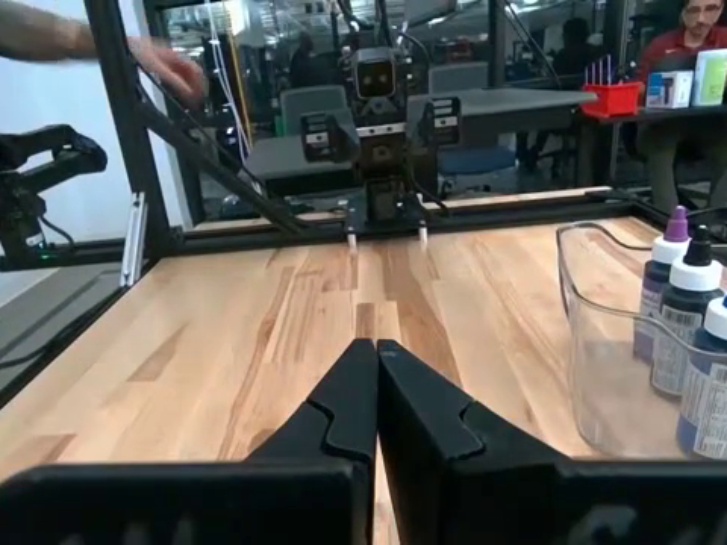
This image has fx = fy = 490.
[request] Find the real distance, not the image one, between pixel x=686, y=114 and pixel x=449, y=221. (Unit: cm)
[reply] About 217.8 cm apart.
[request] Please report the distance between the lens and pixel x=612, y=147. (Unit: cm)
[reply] Pixel x=612, y=147 sits about 281.5 cm away.
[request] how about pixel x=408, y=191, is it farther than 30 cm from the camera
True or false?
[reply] True
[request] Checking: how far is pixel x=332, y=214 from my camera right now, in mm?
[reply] Depth: 774 mm.
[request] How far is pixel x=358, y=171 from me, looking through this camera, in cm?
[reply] About 70.8 cm.
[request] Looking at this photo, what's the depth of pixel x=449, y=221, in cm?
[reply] Pixel x=449, y=221 sits about 72.6 cm away.
